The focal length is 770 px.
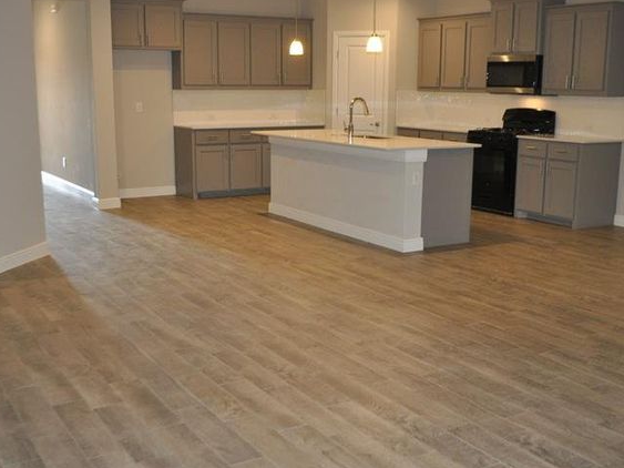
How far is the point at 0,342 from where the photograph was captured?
177 inches

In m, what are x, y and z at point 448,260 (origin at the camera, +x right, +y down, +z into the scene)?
(1.18, 0.23, 6.59)

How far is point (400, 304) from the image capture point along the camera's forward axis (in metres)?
5.28

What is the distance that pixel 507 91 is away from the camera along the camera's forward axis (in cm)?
897

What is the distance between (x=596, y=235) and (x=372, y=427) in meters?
5.14

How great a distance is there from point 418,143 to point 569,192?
2.06 meters

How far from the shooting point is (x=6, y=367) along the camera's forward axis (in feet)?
13.4

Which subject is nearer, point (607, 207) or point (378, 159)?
point (378, 159)

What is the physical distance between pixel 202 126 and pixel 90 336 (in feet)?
18.4

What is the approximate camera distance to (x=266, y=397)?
12.2 feet

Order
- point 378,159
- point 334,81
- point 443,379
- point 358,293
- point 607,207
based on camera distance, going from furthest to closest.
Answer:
point 334,81 → point 607,207 → point 378,159 → point 358,293 → point 443,379

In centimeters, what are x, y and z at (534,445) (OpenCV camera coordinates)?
(95, 90, 323)

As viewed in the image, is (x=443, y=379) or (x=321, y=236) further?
(x=321, y=236)

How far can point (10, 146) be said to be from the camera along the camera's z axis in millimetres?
6125

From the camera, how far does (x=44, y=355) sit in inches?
169

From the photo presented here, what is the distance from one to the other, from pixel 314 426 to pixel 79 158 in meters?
7.39

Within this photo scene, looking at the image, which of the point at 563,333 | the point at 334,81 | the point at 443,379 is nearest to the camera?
the point at 443,379

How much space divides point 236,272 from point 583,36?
4649mm

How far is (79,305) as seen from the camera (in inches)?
206

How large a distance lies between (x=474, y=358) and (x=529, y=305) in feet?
3.97

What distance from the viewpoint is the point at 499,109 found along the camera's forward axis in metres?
9.53

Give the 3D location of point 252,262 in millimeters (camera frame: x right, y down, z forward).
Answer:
(-504, 239, 6488)

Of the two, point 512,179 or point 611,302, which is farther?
point 512,179
